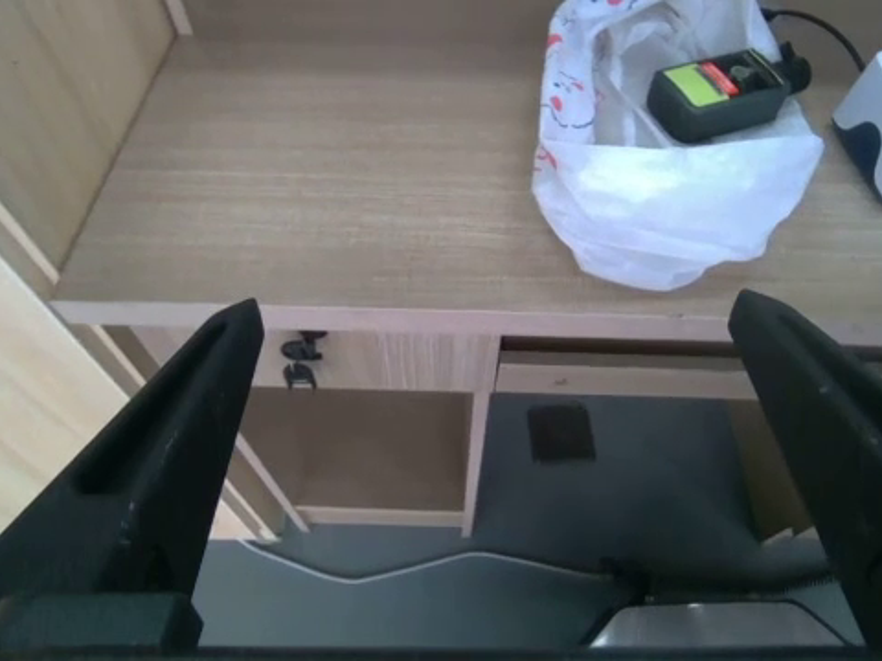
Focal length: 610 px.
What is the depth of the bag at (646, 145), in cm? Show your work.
True size ≈ 18.8 cm
Edges: (537, 145), (824, 145)
Apparent size = 824 − 537 = 287 px
Depth = focal length × true size / apparent size = 610 × 18.8 / 287 = 40.0 cm
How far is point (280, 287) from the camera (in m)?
0.43
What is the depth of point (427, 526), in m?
1.05
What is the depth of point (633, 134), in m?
0.51
